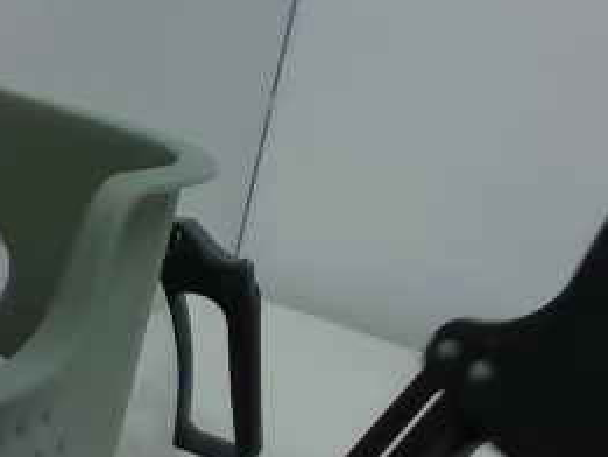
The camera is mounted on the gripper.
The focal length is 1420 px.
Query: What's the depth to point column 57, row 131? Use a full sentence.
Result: Point column 57, row 131 has a depth from the camera of 37.7 cm.
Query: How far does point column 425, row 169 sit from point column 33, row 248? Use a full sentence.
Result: distance from point column 33, row 248 to point column 425, row 169 is roughly 58.6 cm
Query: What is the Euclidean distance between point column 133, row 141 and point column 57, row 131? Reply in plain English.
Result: Straight-line distance, point column 133, row 141 to point column 57, row 131: 2.6 cm.
